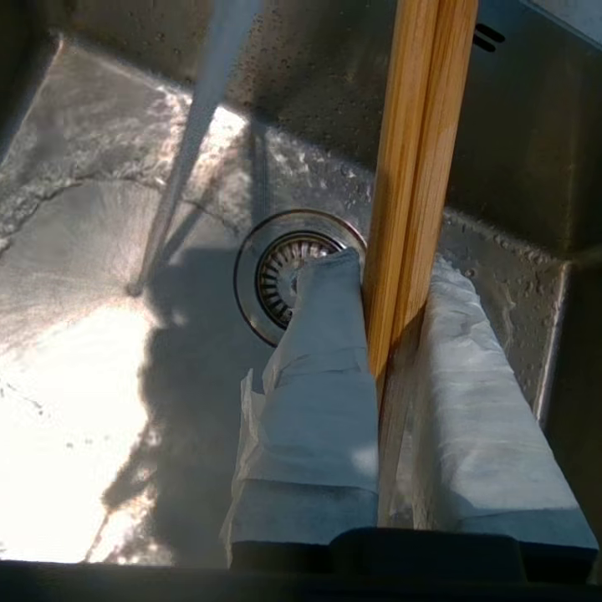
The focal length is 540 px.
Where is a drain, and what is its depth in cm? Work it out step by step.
Location: (303, 235)
Edge pixels: (241, 309), (335, 217)
Span in pixels = sqrt((335 - 241)**2 + (309 - 217)**2) = 132 px
Real span ~ 11.4 cm
Distance from the camera = focal length * real span / span in pixels = 540 * 11.4 / 132 = 46.6 cm
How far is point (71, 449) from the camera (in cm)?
37.3
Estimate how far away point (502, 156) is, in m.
0.411
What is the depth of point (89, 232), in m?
0.400
